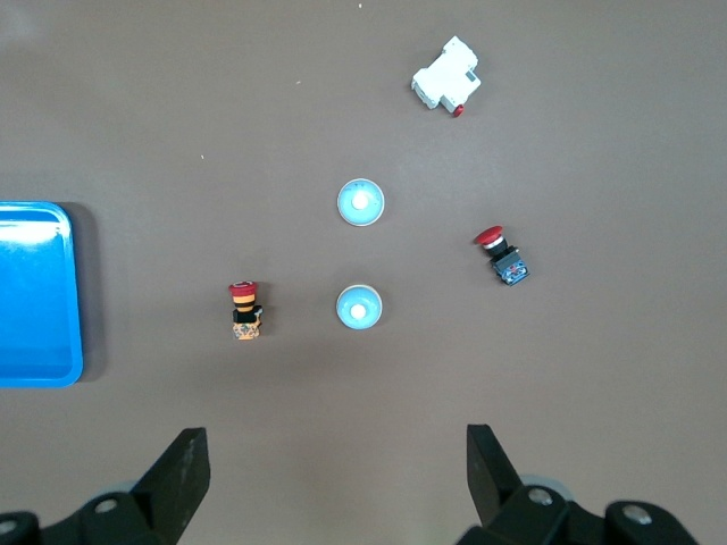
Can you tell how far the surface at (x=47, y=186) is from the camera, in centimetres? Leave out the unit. 62.0
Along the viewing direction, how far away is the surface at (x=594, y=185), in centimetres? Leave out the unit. 59.8
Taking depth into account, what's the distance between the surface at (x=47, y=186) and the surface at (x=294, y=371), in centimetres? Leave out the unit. 44.2
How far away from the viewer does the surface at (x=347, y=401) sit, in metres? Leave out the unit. 0.648
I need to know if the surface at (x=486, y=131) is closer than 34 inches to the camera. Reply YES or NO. YES.
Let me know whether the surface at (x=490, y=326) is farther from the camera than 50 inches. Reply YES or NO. NO.
